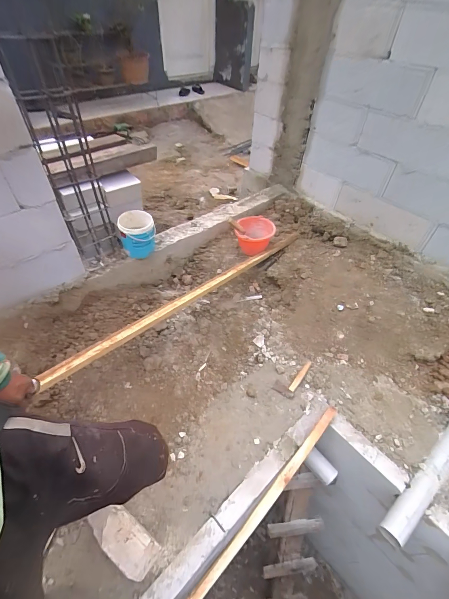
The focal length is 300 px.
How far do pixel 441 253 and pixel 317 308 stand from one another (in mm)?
760

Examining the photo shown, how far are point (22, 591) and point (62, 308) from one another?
115.8 cm

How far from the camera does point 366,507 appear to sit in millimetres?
1338

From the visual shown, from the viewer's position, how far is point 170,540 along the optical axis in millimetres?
1002

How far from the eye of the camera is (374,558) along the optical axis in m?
1.495

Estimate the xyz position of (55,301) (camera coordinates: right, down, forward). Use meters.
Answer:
(-0.774, 0.010, 1.354)

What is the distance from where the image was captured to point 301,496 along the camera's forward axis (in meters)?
1.426

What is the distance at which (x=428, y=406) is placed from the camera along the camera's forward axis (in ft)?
4.409

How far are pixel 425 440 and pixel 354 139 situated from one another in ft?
5.194

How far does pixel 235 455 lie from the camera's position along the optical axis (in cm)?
116.6

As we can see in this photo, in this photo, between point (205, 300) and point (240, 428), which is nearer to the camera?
point (240, 428)

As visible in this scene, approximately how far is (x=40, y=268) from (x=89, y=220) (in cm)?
29.8

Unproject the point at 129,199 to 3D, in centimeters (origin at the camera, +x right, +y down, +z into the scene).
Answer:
(-49.1, -51.2, 152.0)

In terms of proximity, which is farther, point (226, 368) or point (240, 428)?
point (226, 368)

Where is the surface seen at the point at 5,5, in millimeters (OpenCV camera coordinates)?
(-613, -819, 825)

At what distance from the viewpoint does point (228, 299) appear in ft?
5.334

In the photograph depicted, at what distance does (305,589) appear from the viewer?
187.2cm

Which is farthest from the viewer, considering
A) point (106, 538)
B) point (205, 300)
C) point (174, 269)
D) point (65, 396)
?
point (174, 269)

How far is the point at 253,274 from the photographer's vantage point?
66.45 inches

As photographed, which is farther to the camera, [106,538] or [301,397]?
[301,397]

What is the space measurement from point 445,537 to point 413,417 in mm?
413

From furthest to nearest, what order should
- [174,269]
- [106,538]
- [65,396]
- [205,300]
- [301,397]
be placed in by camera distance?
[174,269], [205,300], [301,397], [65,396], [106,538]

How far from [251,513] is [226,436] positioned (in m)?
0.268
